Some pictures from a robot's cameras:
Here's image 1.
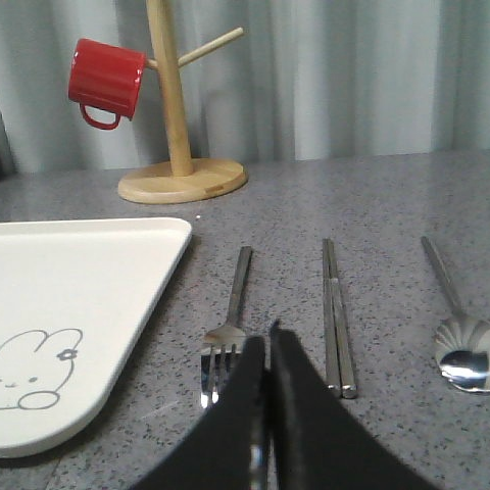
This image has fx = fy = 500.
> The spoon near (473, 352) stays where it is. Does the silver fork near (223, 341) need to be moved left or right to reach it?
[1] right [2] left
1
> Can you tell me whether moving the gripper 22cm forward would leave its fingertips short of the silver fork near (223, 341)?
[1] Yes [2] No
2
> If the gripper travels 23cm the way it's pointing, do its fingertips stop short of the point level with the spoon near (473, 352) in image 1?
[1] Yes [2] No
2
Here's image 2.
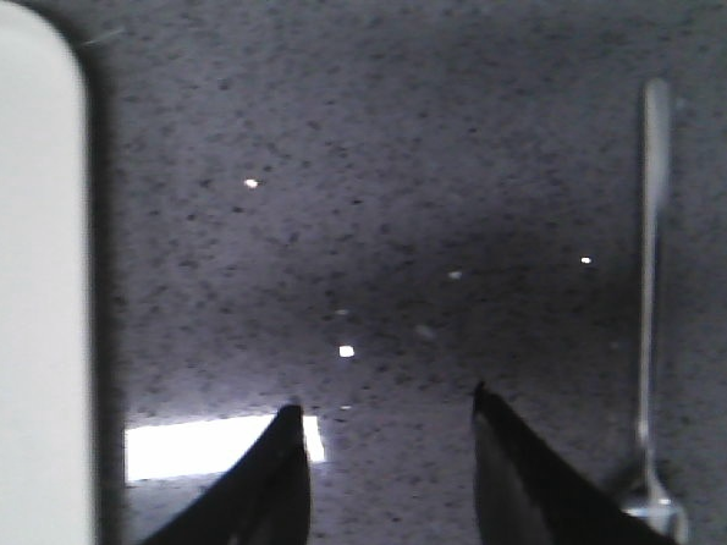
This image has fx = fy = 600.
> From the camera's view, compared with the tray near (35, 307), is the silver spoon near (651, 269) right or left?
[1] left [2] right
2
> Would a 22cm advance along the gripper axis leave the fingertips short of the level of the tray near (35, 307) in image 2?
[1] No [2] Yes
1
